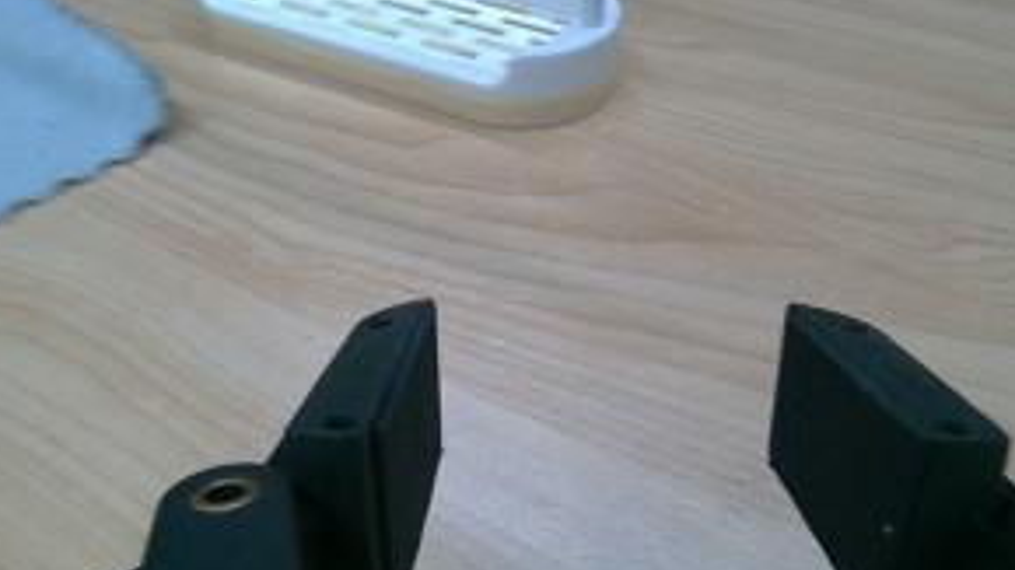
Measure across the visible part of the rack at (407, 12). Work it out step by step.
Real size ≈ 14.5 cm
Edge pixels: (215, 22), (621, 22)
Apparent size = 621 − 215 = 406 px
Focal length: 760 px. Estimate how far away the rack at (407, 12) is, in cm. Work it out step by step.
Distance from the camera = focal length × real size ÷ apparent size = 760 × 14.5 ÷ 406 = 27.1 cm
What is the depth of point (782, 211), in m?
0.218
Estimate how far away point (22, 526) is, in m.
0.150
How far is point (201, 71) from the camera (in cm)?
26.7
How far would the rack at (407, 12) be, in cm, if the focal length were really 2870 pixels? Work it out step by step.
Distance from the camera = focal length × real size ÷ apparent size = 2870 × 14.5 ÷ 406 = 102.5 cm
